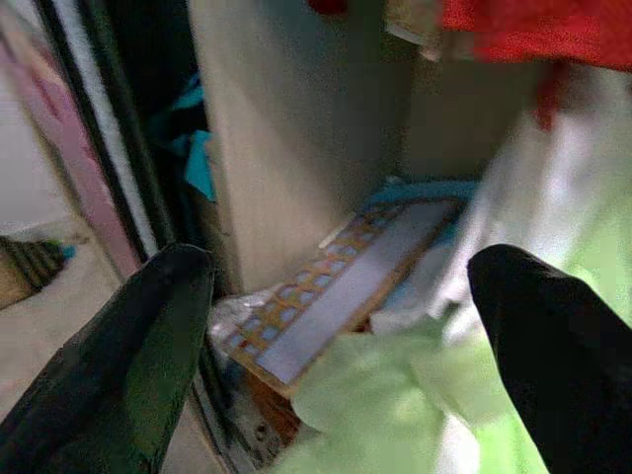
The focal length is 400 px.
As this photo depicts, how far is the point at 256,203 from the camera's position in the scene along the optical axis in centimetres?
57.0

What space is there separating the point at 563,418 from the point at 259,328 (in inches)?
20.92

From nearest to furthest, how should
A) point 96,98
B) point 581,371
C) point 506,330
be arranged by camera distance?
1. point 581,371
2. point 506,330
3. point 96,98

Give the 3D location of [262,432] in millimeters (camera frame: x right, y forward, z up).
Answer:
(-82, 609, -300)

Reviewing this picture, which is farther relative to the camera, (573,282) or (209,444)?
(209,444)

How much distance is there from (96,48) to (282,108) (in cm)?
23.9

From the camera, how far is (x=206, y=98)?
45.2cm

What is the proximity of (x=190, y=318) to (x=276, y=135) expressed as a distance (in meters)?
0.474

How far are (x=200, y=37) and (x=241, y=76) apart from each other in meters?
0.063

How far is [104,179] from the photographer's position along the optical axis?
15.20 inches

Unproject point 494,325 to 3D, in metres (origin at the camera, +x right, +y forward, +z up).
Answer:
(0.041, 0.092, -0.021)

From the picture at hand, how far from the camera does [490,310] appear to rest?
94 mm

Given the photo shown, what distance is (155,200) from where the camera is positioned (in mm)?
407

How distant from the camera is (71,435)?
0.168ft

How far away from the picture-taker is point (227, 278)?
25.52 inches

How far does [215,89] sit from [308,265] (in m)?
0.311

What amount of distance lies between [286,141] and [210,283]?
1.543 ft

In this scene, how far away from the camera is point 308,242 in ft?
2.233

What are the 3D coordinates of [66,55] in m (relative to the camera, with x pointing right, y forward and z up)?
(-0.198, 0.318, 0.142)

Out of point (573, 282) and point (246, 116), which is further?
point (246, 116)

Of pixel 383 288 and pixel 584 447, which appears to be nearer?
pixel 584 447

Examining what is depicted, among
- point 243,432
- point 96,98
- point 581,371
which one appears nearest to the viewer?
point 581,371

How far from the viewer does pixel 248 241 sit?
59.4cm
